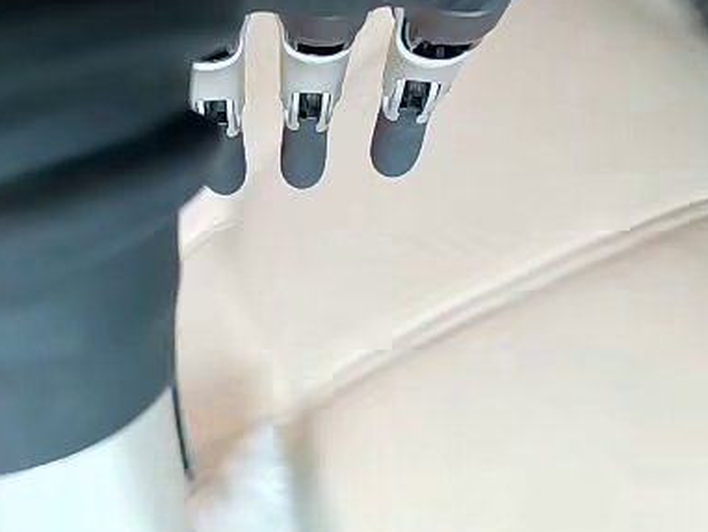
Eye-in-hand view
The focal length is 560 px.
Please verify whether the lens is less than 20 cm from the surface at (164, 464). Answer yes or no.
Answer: Yes.
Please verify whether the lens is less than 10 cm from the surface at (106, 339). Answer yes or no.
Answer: Yes.
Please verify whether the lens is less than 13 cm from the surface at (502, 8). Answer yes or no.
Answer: Yes.
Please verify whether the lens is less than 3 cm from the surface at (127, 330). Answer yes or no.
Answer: No.
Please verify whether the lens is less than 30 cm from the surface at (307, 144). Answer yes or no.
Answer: Yes.
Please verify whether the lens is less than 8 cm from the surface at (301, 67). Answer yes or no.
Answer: No.
